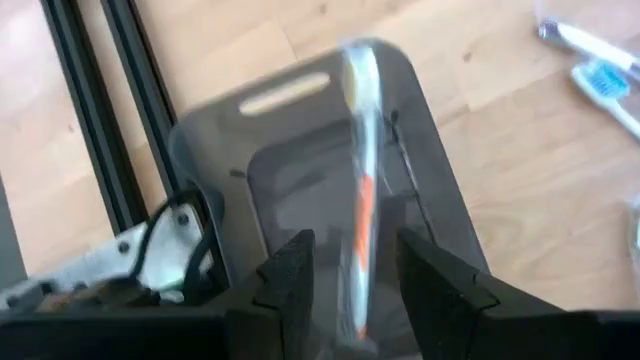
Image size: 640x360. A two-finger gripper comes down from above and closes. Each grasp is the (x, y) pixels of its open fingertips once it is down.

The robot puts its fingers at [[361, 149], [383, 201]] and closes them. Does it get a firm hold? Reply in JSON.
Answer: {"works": false, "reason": "finger_hits_object"}

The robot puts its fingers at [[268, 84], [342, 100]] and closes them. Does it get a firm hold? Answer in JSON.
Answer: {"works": false, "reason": "slips"}

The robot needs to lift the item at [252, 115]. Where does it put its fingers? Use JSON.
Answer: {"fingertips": [[164, 148], [260, 164]]}

